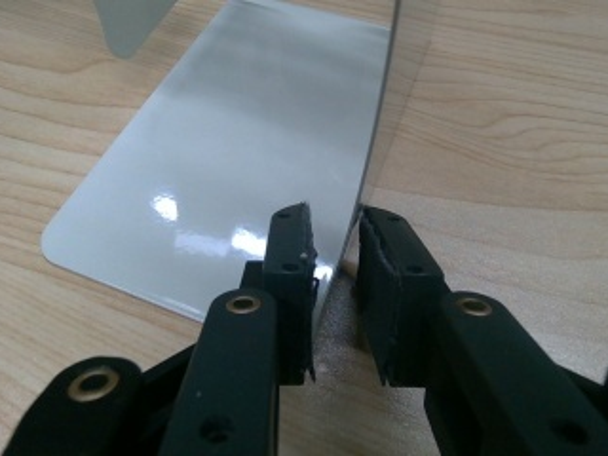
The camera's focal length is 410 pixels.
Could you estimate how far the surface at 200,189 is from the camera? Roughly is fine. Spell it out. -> thirteen centimetres
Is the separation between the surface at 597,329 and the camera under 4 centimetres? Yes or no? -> no
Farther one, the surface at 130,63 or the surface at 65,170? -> the surface at 130,63
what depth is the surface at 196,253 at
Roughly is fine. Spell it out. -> twelve centimetres
